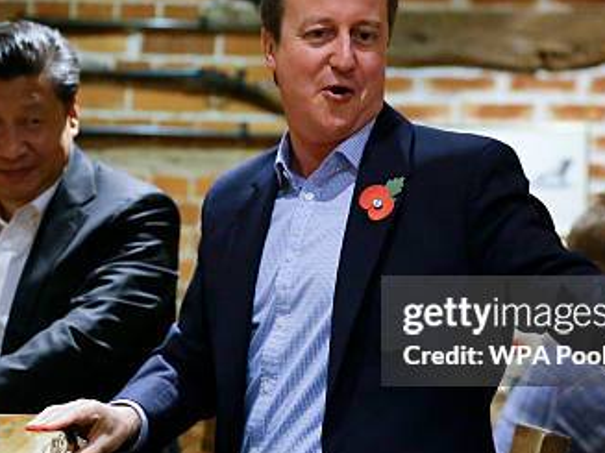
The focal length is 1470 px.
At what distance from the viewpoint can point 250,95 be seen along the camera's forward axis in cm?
476

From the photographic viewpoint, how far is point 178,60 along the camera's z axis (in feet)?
15.7

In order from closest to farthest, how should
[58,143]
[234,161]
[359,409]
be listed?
1. [359,409]
2. [58,143]
3. [234,161]

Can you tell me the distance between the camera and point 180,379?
86.1 inches

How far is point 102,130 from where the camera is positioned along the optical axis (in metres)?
4.70

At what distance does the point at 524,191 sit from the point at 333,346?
0.34m

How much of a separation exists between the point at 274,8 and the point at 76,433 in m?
0.68

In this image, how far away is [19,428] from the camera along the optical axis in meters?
1.90

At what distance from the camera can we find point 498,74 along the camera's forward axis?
4.82 meters

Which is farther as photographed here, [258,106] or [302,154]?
[258,106]

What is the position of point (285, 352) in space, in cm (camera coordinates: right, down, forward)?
(-2, 17, 201)

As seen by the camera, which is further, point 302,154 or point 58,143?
point 58,143

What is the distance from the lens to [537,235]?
192 cm

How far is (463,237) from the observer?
1.96 metres

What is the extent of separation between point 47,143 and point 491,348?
110 cm

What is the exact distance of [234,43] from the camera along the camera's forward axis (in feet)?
15.7

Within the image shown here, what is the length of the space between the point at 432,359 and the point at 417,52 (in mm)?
2943

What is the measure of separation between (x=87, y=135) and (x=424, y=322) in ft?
9.62

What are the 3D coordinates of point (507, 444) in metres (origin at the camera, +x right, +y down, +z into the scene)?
(0.43, 0.46, 3.08)

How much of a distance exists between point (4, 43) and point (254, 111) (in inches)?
83.4

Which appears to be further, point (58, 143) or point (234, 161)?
point (234, 161)

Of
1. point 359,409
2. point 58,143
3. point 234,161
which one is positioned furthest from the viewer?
point 234,161

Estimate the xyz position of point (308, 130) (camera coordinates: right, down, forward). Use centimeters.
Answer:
(1, -14, 210)
